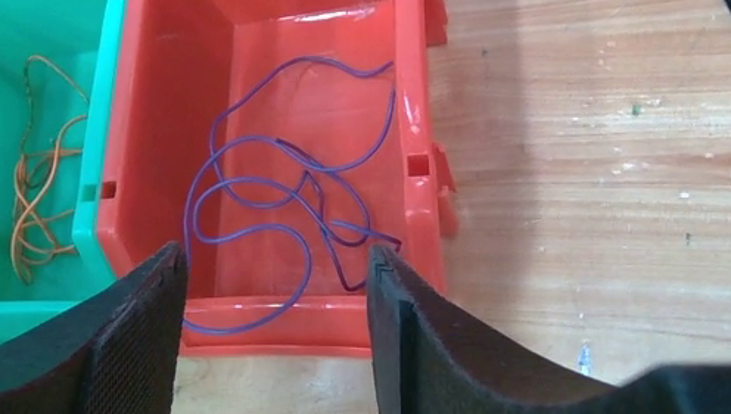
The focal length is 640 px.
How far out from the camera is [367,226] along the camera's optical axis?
0.28m

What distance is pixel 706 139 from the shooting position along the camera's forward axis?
0.835ft

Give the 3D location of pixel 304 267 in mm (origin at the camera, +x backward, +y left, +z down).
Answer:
(-280, 27, 26)

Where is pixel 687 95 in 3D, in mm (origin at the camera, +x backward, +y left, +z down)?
(-261, -126, -45)

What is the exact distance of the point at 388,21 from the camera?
0.30 meters

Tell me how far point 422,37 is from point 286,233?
0.375 ft

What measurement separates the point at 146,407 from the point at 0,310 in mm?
198

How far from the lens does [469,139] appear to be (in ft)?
0.91

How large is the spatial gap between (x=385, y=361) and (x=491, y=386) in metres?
0.05

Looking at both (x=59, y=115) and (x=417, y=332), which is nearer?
(x=417, y=332)

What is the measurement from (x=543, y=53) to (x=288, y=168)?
124 mm

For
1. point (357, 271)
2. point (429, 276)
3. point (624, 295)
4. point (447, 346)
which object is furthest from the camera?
point (357, 271)

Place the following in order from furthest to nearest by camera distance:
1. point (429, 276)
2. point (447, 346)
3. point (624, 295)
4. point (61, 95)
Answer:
1. point (61, 95)
2. point (624, 295)
3. point (429, 276)
4. point (447, 346)

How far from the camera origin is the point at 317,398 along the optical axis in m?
0.27

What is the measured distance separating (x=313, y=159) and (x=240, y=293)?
69 millimetres

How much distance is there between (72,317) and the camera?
9.6cm

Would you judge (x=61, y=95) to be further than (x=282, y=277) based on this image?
Yes

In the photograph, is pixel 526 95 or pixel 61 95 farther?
pixel 61 95

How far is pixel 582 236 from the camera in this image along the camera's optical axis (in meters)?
0.26

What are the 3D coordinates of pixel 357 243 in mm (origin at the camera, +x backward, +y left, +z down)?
(-275, 4, 16)

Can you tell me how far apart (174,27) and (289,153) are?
0.250 ft

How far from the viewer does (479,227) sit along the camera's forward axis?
0.877ft

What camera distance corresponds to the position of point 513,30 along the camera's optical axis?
0.29 m
